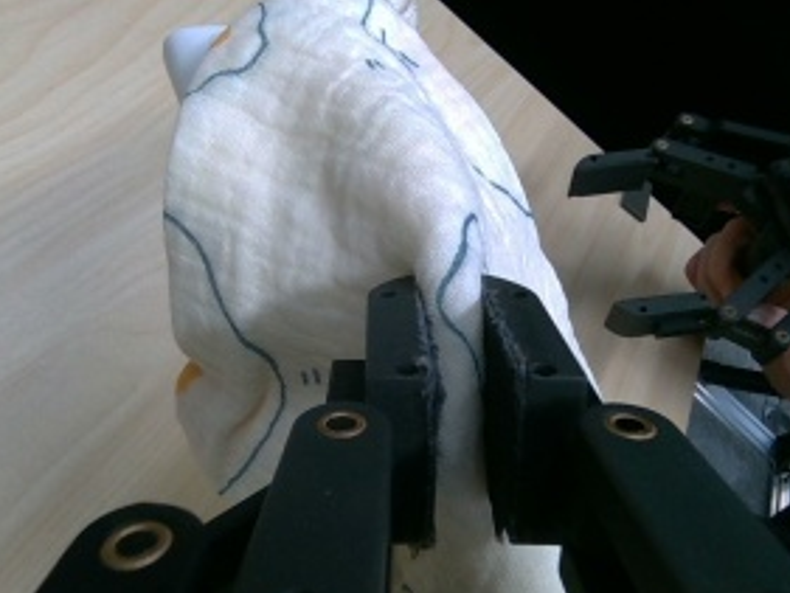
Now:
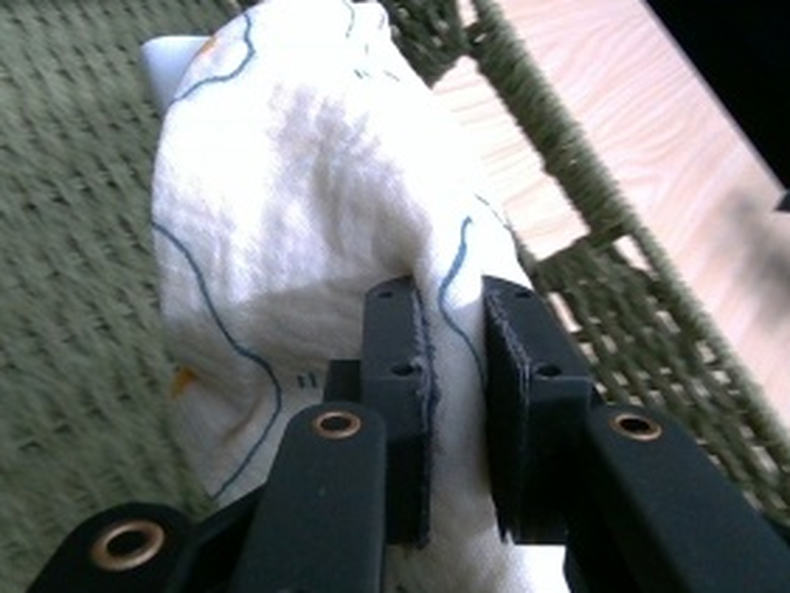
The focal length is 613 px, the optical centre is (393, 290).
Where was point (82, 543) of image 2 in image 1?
on the gripper
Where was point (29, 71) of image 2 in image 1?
out of view
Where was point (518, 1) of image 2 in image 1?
out of view
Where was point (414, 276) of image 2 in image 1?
moved
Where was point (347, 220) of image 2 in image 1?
moved
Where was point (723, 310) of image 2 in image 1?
hidden
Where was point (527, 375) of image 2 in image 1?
on the gripper
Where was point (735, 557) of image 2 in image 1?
on the gripper
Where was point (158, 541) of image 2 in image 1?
on the gripper
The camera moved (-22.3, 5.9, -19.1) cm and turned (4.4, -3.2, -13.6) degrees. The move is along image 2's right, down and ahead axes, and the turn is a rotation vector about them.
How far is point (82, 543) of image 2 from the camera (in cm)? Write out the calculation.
In image 1: it moves with the camera, so can't triangulate
Depth by eye ~ 5.6 cm
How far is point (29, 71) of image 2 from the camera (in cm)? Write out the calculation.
In image 1: out of view, so can't triangulate
Depth by eye ~ 23.7 cm
